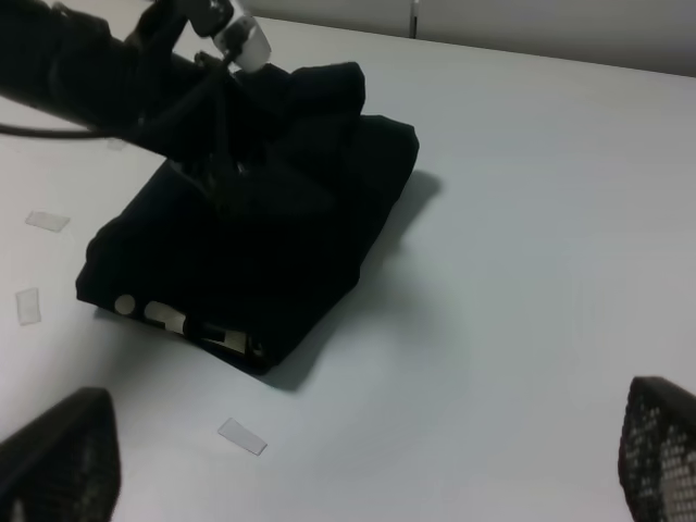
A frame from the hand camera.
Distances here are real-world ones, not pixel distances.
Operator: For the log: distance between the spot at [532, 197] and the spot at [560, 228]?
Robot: About 3.8 cm.
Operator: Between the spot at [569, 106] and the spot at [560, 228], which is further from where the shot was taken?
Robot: The spot at [569, 106].
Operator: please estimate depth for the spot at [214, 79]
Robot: About 35.9 cm.
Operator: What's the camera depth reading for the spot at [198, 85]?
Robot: About 36.1 cm.
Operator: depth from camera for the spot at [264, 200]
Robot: About 42.9 cm.
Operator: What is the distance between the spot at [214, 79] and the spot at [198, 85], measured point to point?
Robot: About 1.0 cm.
